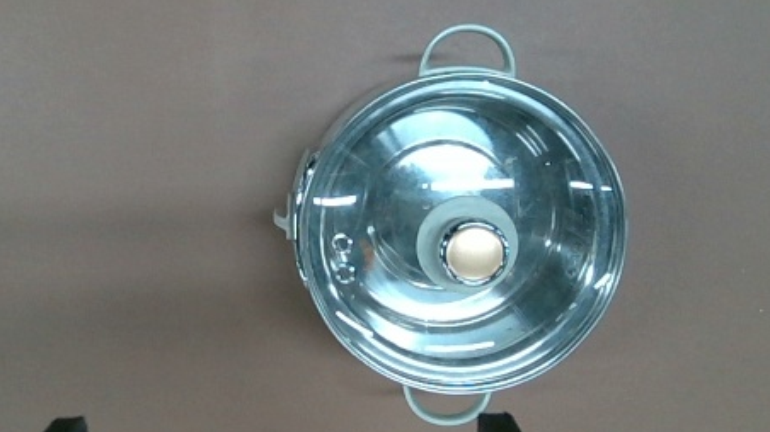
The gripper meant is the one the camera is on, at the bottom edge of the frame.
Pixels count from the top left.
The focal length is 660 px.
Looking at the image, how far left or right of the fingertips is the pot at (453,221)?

9.8 cm to the right

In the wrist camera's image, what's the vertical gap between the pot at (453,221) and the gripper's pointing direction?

0.3 cm up

